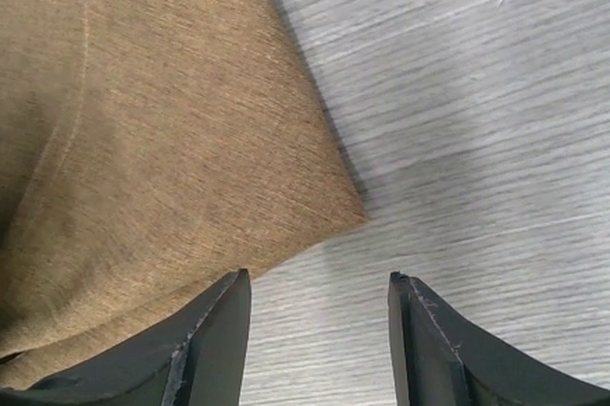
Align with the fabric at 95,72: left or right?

I'm going with left.

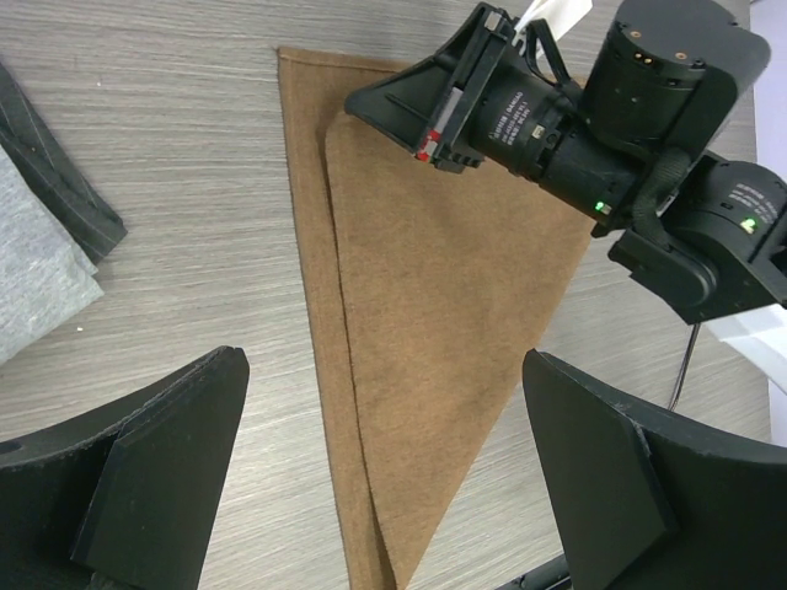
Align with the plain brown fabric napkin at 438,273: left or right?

I'm going with right.

